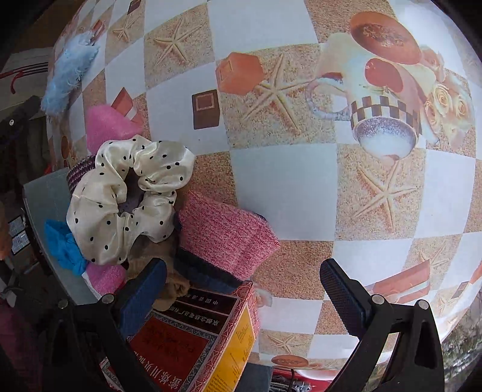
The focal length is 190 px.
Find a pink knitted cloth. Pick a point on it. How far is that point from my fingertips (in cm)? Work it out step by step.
Where the fingertips would meet: pixel (244, 257), depth ≈ 12.9 cm
Pink knitted cloth: pixel (230, 237), depth ≈ 10.8 cm
Ahead = object depth − fingertip depth = 10.8 − 12.9 = -2.1 cm
Right of the fingertips ≈ -0.9 cm
Down from the fingertips ≈ -1.8 cm
Distance = √(ahead² + right² + down²) = √((-2.1)² + (-0.9)² + (-1.8)²) = 2.9 cm
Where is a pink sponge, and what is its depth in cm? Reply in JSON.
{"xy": [106, 124], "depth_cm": 11.3}
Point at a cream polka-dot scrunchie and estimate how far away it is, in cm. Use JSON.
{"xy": [104, 236], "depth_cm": 8.0}
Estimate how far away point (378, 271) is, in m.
0.110
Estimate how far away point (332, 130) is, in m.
0.090
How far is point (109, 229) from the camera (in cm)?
8.3
